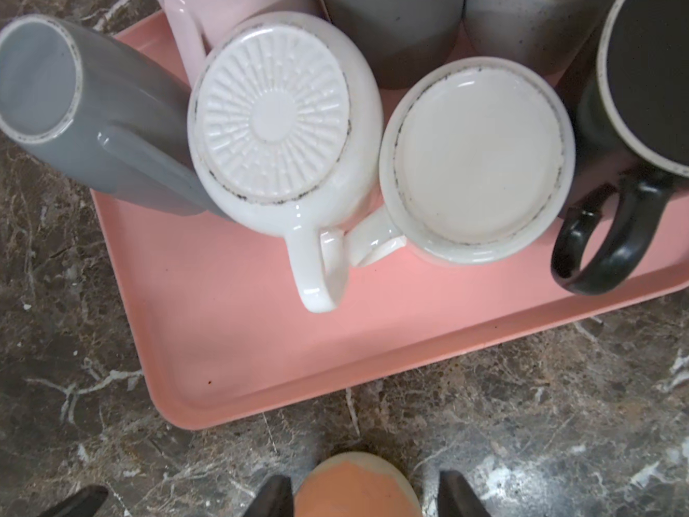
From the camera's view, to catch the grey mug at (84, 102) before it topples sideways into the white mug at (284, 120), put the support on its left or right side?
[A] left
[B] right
B
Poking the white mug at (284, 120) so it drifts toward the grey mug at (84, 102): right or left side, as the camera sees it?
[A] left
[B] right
B
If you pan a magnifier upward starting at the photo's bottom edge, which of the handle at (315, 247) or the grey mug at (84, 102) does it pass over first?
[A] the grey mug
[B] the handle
B
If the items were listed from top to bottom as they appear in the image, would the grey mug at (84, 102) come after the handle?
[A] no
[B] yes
A
